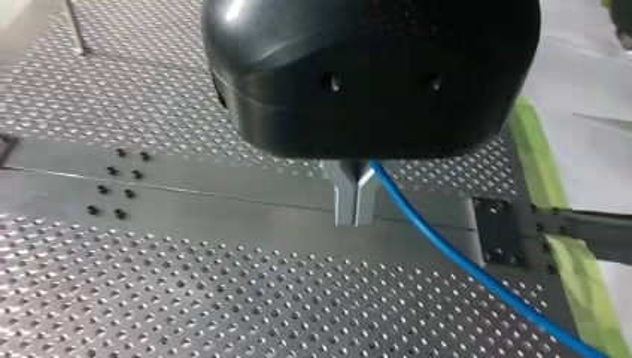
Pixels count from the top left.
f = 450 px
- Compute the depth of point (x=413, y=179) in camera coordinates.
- 59.7 cm
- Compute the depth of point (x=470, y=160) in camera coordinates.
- 63.3 cm
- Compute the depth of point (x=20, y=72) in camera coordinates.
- 64.0 cm
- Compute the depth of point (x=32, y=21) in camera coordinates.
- 71.9 cm
